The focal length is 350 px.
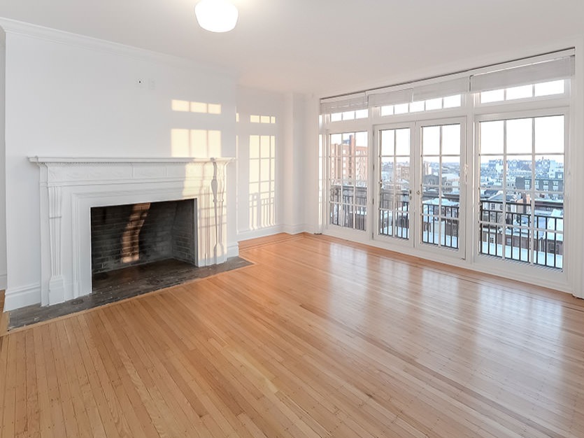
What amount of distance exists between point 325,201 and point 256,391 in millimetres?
4951

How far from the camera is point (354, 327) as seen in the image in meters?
3.04

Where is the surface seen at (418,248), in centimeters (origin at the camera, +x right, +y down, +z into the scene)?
(192, 45, 537)

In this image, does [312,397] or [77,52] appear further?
[77,52]

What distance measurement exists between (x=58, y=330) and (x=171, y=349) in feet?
3.68

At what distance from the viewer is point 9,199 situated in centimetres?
338

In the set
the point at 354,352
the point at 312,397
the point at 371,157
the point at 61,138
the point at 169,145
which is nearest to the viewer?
the point at 312,397

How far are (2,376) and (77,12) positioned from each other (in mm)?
2933

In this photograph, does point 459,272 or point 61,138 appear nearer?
point 61,138

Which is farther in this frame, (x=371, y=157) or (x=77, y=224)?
(x=371, y=157)

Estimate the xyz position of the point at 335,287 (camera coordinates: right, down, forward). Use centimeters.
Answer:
(49, 78, 402)

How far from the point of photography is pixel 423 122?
5115 mm

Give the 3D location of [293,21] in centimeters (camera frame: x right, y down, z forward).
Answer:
(1, -182, 326)

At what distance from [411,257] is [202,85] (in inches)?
151

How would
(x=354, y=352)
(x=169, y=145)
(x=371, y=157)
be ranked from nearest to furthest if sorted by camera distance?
(x=354, y=352) < (x=169, y=145) < (x=371, y=157)

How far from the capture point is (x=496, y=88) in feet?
13.9

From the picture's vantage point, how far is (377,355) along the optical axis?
102 inches

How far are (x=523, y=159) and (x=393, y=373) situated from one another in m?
3.24

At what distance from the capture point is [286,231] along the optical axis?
23.1 feet

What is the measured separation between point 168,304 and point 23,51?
109 inches

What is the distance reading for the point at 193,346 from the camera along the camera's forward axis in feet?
8.96

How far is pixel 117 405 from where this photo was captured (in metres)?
2.07

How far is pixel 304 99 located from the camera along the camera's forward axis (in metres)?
6.83
